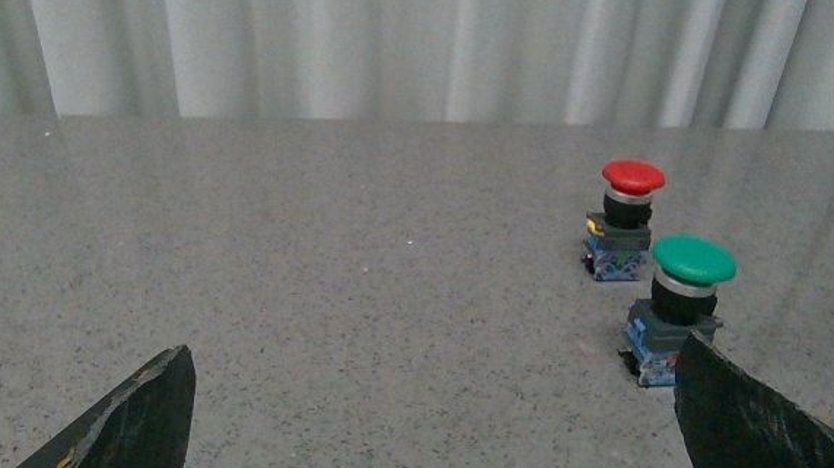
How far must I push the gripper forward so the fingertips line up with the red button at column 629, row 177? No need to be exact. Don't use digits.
twenty-six centimetres

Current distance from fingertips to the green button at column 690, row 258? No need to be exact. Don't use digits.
twenty-three centimetres

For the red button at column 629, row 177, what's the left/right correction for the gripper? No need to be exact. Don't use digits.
right by fifteen centimetres

